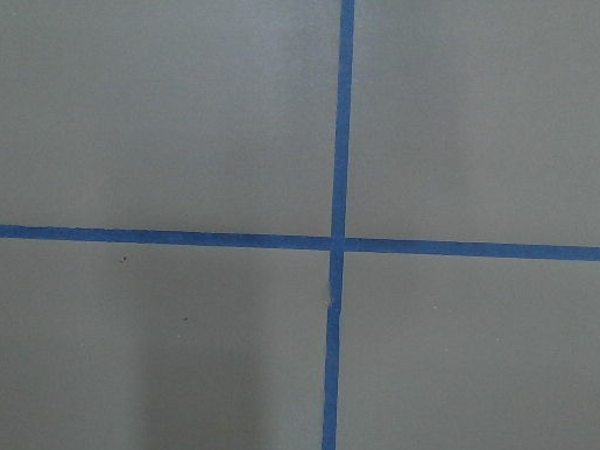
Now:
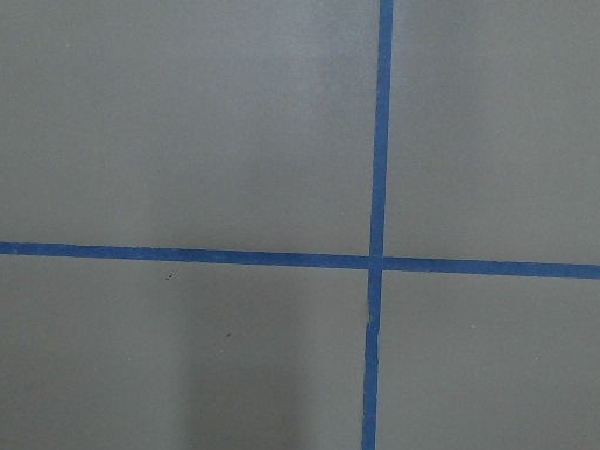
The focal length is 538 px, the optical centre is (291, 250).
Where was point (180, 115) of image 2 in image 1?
[134, 90]
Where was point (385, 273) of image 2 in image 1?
[346, 254]
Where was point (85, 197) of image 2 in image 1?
[34, 175]
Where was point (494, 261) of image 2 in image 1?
[456, 242]
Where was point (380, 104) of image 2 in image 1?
[342, 81]
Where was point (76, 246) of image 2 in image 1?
[24, 227]
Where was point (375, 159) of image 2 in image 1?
[337, 137]
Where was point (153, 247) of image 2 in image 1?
[106, 228]
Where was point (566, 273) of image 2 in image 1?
[528, 253]
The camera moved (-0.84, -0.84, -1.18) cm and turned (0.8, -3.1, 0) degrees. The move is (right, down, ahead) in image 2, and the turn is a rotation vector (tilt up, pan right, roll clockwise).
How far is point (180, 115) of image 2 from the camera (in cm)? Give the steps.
In image 1: (134, 90)
Lens distortion: small
Corrected for the turn = (134, 90) rotated by (-0.8, 3.1, 0) degrees = (166, 100)
Parallax in y = 100 − 115 = -15 px
Pixels from centre = 100 − 250 = -150 px
Depth = (focal length × move down − pixels from centre × move ahead) / parallax = (538 × (-0.84) − (-150) × (-1.18)) / (-15) = (-451.92 − 177) / (-15) = -628.92 / (-15) = 41.9 cm
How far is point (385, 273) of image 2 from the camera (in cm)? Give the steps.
In image 1: (346, 254)
Lens distortion: small
Corrected for the turn = (346, 254) rotated by (-0.8, 3.1, 0) degrees = (376, 262)
Parallax in y = 262 − 273 = -11 px
Pixels from centre = 262 − 250 = 12 px
Depth = (focal length × move down − pixels from centre × move ahead) / parallax = (538 × (-0.84) − 12 × (-1.18)) / (-11) = (-451.92 − (-14.16)) / (-11) = -437.76 / (-11) = 39.8 cm
